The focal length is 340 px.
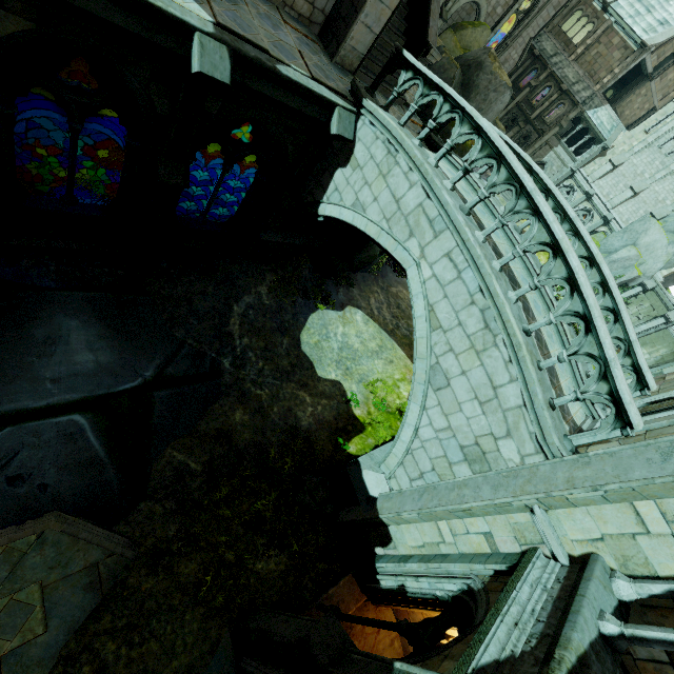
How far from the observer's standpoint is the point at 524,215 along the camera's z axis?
6.07 metres

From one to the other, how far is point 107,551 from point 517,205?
10.2 m

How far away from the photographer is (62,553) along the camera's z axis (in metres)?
6.21

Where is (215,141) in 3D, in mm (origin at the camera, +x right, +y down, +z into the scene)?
(-2921, -4692, 8094)

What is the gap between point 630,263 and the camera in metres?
31.6

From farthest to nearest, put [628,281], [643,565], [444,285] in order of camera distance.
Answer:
[628,281], [444,285], [643,565]

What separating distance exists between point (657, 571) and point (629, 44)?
44805 millimetres

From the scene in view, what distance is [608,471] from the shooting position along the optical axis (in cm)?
489

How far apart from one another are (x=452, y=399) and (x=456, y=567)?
3.28 m

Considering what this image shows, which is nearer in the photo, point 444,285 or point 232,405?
point 444,285

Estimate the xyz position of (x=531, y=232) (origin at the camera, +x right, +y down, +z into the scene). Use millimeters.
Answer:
(3471, -1872, 6020)

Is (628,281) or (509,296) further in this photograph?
(628,281)

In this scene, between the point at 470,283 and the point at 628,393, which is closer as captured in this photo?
the point at 628,393

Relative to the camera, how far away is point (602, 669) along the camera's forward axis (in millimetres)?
3980

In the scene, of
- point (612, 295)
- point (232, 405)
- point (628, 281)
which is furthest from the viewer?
point (628, 281)

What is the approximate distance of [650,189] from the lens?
32031 millimetres

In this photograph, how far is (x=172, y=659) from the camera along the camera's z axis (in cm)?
618

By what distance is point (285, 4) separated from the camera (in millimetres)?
8031

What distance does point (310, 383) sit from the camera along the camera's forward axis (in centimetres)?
1143

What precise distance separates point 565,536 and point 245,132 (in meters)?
17.1

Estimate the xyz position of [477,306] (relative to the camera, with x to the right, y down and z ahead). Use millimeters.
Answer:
(2754, -588, 6602)

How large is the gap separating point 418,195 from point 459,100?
5.94 feet

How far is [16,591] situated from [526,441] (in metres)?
9.21
